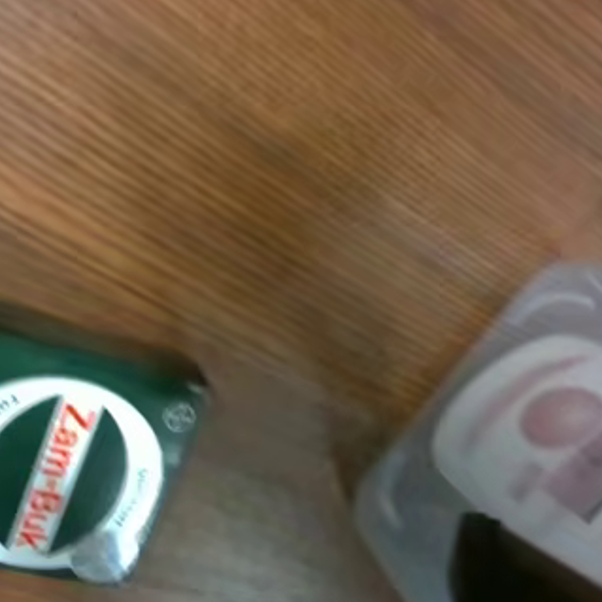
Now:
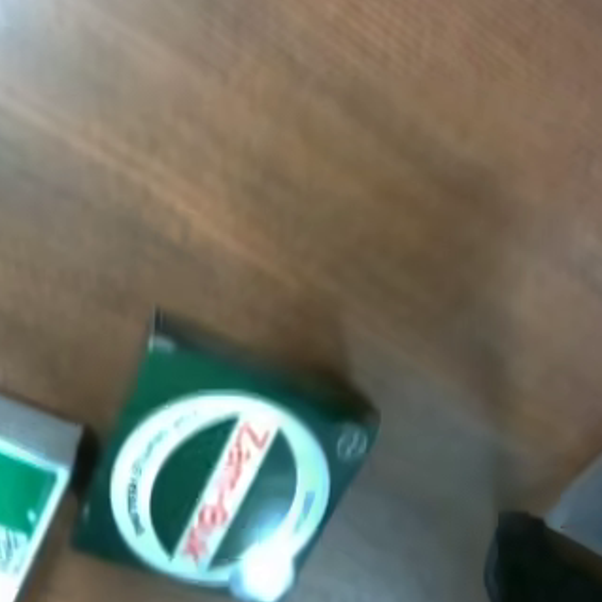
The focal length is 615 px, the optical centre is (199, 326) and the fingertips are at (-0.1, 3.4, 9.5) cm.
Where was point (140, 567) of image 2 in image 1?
out of view
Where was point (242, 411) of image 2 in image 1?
[64, 393]
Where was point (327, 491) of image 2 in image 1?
[160, 465]
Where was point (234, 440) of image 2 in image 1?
[58, 423]
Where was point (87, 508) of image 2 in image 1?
out of view
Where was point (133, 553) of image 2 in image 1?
out of view
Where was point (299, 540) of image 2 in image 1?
[137, 516]
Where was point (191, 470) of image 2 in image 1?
[16, 458]
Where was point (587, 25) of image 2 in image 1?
out of view
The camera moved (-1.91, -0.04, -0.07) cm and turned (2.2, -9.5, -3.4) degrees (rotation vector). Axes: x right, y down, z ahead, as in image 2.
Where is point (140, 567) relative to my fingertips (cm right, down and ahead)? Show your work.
In image 1: out of view, so can't triangulate
Depth ≈ 16.3 cm
Right of the camera = (x − centre x) × depth ÷ focal length = (140 − 199) × 16.3 ÷ 615 = -1.6 cm
Down from the camera = (y − centre y) × depth ÷ focal length = (567 − 326) × 16.3 ÷ 615 = 6.4 cm
From the fingertips = (right, down, depth) − fingertips = (-1.6, 6.4, 16.3) − (-0.1, 3.4, 9.5) = (-1.5, 3.0, 6.8) cm
Is that point where the fingertips would close? no
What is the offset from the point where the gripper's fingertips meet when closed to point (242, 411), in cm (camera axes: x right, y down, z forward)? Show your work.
In image 1: (64, 393)
Lens distortion: small
Without the rotation = (64, 393) rotated by (-2.2, 9.5, 3.4) degrees = (163, 410)
Parallax in x = 163 − 242 = -79 px
Pixels from centre = 163 − 199 = -36 px
Depth = (focal length × move right − pixels from centre × move ahead) ÷ parallax = (615 × (-1.91) − (-36) × (-0.07)) ÷ (-79) = (-1174.65 − 2.52) ÷ (-79) = -1177.17 ÷ (-79) = 14.9 cm
Right of the camera = (x − centre x) × depth ÷ focal length = (242 − 199) × 14.9 ÷ 615 = 1.0 cm
Down from the camera = (y − centre y) × depth ÷ focal length = (411 − 326) × 14.9 ÷ 615 = 2.1 cm
From the fingertips = (right, down, depth) − fingertips = (1.0, 2.1, 14.9) − (-0.1, 3.4, 9.5) = (1.1, -1.3, 5.4) cm
Is that point where the fingertips would close? no
